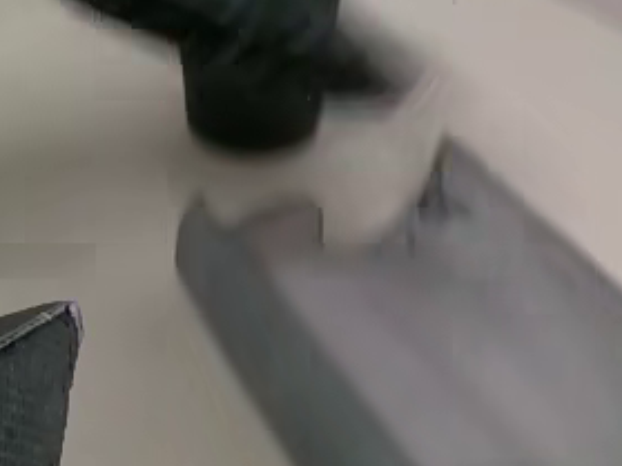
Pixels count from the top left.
- Need the camera-distance difference: pixel (297, 433) minus pixel (30, 348).
[1] 158mm
[2] 261mm
- 1
- How far away does pixel (511, 406) sit from the point where this was shot?
[1] 97mm
[2] 267mm
[3] 161mm
[4] 58mm
- 2
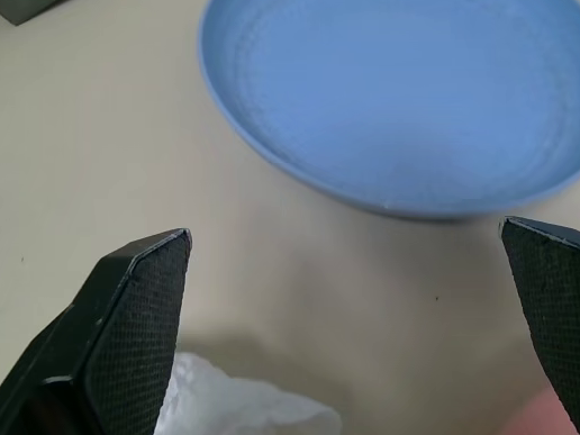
- How far away does pixel (440, 107) sit from the point where this was shot?
[1] 214mm
[2] 302mm
- 1
